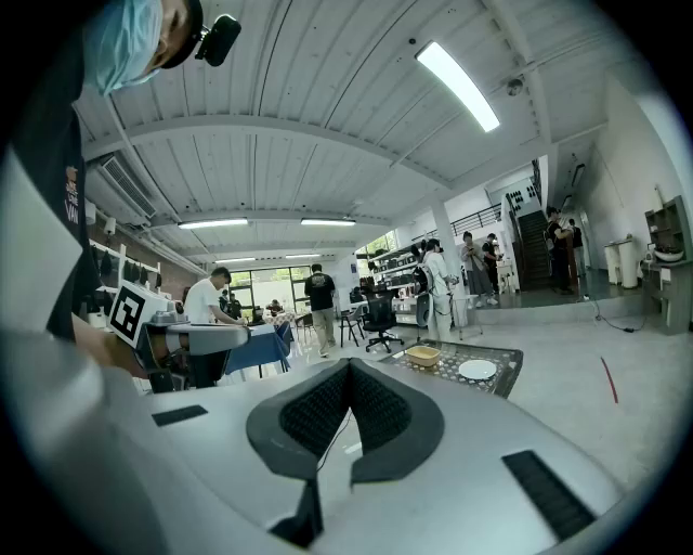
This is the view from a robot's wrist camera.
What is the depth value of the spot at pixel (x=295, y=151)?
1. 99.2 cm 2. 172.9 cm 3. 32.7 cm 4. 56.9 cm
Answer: 2. 172.9 cm
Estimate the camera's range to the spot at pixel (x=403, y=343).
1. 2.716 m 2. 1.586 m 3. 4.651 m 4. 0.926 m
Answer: 1. 2.716 m
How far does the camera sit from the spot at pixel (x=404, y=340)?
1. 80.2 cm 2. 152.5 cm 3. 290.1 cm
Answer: 3. 290.1 cm
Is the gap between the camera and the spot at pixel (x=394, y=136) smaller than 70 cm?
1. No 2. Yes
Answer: 1. No
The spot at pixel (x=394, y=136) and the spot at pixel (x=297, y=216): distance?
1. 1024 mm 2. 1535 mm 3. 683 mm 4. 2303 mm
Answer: 4. 2303 mm
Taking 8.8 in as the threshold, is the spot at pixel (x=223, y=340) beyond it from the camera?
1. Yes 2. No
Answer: 2. No
